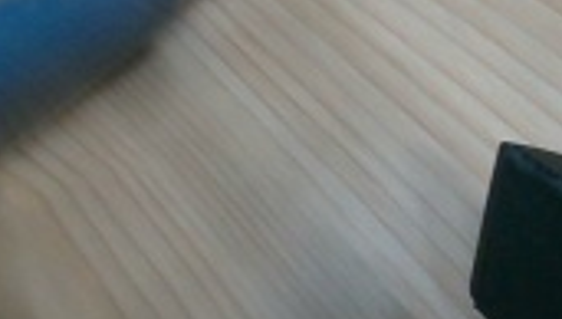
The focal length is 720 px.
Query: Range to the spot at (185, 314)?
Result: Its depth is about 114 mm.
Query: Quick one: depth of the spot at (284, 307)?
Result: Depth: 117 mm.
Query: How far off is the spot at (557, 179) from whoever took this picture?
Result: 86 mm, roughly.
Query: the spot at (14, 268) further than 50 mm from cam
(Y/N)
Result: Y
